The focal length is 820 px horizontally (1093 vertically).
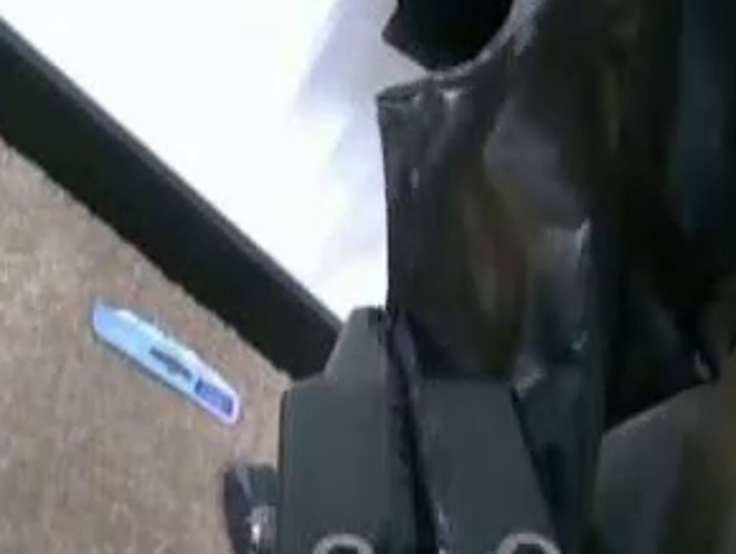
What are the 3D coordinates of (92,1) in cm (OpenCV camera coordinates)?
(-15.2, -11.2, 44.7)

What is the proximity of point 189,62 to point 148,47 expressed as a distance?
23 millimetres

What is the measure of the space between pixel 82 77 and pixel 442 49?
210mm

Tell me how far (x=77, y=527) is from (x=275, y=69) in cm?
22.0

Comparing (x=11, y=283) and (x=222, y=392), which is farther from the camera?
(x=222, y=392)

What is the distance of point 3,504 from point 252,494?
0.162 m

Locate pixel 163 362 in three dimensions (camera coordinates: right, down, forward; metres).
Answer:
(-0.130, 0.041, 0.509)

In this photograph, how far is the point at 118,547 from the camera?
424 mm

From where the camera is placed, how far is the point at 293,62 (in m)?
0.473

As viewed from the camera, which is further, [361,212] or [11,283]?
[361,212]

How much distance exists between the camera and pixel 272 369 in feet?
1.942

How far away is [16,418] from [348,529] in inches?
14.24

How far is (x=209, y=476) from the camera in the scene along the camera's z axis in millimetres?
498

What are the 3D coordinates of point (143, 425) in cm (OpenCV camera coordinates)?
(-13.4, 6.7, 47.5)

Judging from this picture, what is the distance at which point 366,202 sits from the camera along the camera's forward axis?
531 mm

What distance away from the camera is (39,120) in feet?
1.568

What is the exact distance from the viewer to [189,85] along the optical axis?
478 mm

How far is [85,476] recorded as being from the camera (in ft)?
1.405

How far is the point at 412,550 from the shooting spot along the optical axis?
100mm

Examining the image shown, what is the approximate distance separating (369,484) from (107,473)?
368mm
